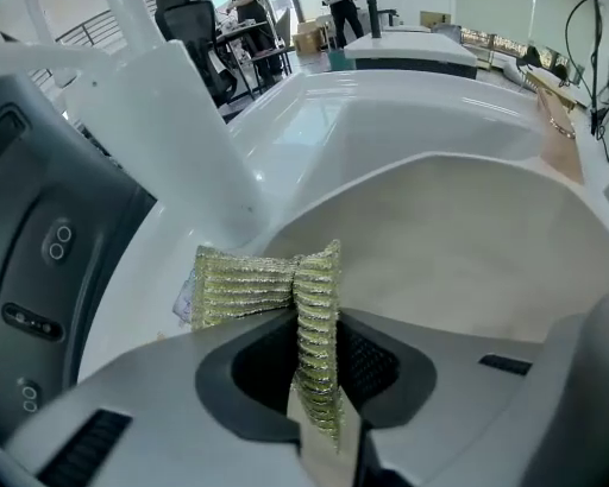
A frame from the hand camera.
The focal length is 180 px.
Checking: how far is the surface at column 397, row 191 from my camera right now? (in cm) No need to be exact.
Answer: It's roughly 11 centimetres from the lens.
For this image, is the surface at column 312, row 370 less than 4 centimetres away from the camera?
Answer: No
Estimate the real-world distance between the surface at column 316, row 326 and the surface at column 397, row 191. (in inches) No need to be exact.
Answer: The distance is about 4 inches.
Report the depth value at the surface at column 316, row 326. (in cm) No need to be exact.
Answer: Estimated at 9 centimetres.
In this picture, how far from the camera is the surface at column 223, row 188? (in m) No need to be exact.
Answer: I'd estimate 0.09 metres.
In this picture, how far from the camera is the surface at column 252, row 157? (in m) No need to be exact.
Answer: Estimated at 0.16 metres.
